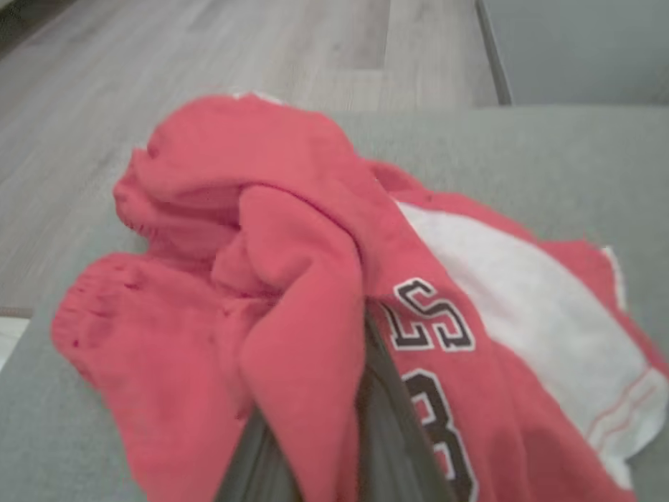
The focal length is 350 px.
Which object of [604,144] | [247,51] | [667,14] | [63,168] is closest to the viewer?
[604,144]

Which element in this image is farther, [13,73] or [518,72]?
[13,73]

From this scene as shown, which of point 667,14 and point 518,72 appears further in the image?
point 518,72

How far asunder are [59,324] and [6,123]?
1332mm

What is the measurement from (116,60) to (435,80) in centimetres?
106.8

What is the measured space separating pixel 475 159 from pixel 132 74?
1.278 m

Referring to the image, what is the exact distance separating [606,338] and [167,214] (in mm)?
173

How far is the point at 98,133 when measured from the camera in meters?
0.941

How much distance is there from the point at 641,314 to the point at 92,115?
1264mm

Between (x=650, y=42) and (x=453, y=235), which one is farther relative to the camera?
(x=650, y=42)

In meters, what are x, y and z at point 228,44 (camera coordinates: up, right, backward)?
(0.687, -0.352, -1.177)

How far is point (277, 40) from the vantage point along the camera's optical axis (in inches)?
45.54

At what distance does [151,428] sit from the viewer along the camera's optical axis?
4.54 inches

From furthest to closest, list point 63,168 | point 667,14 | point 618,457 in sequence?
point 63,168 > point 667,14 > point 618,457

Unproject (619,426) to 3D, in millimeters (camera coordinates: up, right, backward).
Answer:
(-53, 86, -101)

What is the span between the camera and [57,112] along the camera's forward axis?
3.388 feet

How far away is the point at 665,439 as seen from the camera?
10.5cm

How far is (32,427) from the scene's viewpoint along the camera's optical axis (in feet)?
0.458

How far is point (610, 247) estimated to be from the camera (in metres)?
0.151

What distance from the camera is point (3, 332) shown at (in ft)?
1.401

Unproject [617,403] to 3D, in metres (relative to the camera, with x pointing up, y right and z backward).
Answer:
(-0.047, 0.087, -0.103)

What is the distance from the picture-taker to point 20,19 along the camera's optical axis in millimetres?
1587

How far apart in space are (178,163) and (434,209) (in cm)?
11.0
